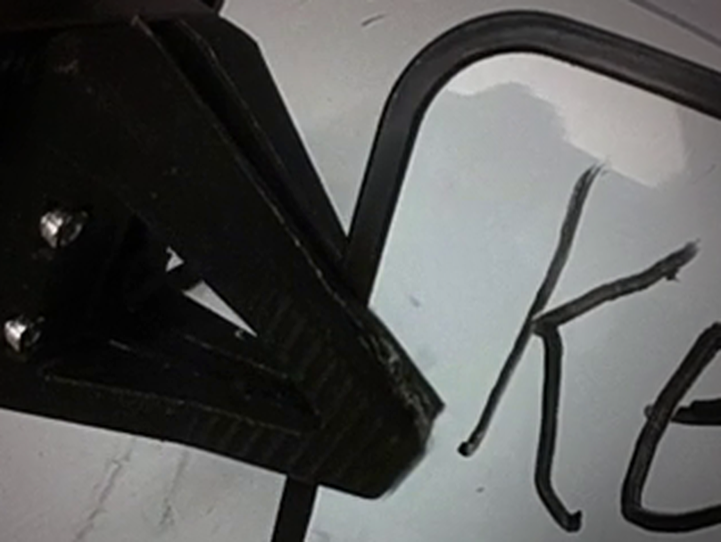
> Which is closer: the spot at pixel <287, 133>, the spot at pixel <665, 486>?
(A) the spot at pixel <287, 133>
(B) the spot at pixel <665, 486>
B
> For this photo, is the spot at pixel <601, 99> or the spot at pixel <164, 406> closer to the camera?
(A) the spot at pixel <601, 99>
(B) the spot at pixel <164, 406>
A
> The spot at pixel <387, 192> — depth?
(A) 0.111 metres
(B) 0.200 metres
A
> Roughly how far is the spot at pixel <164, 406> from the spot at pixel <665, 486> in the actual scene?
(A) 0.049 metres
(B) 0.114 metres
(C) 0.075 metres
C
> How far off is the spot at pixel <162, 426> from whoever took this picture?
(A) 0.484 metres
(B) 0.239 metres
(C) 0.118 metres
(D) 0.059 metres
C
